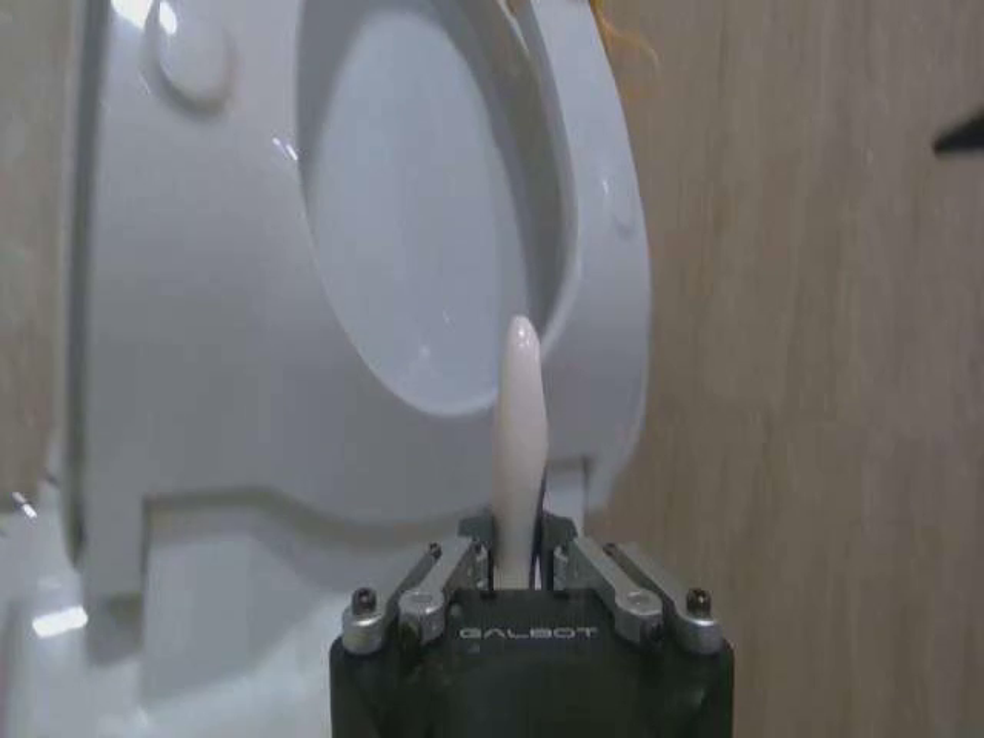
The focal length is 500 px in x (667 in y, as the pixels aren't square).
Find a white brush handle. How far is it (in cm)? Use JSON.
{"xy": [520, 411], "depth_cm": 17.9}
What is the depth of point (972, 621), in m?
0.48
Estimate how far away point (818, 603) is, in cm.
59.6
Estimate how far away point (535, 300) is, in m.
0.41
